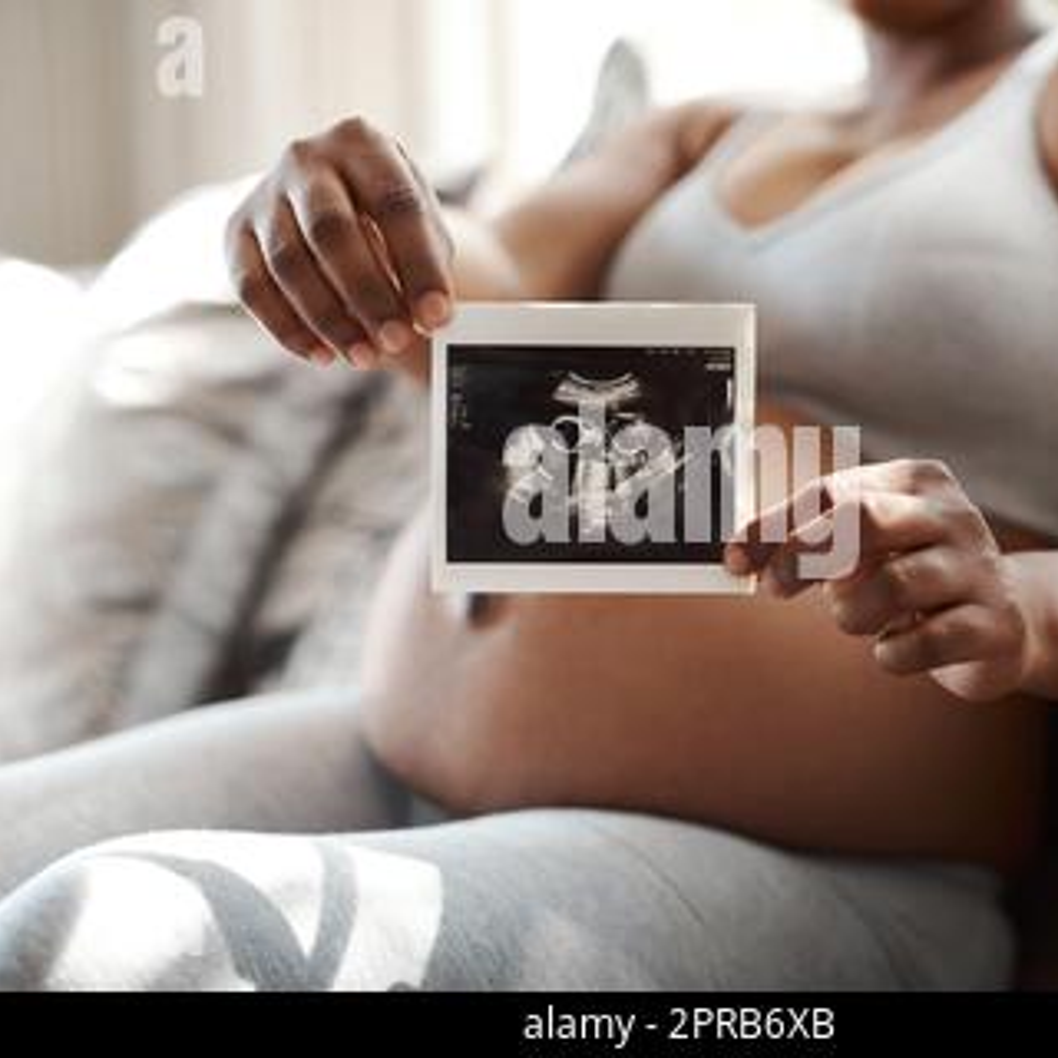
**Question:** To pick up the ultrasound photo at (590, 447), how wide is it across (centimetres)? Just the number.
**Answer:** 11.0

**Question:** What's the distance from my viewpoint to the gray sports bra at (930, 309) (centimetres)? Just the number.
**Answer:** 115.5

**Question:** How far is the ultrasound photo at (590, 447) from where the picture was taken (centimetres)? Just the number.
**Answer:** 97.1

